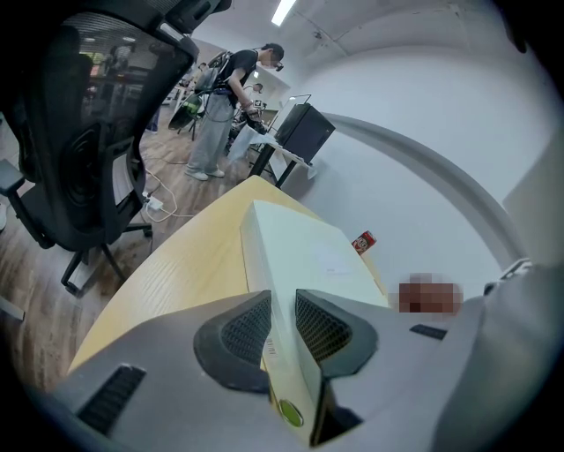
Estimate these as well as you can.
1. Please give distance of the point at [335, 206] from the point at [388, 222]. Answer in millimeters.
543
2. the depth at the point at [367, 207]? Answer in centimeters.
100.4
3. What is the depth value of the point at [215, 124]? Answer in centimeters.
100.1
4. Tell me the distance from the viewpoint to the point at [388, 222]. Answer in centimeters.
83.9
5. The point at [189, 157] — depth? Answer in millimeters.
1506
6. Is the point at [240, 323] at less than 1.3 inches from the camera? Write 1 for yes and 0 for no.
0
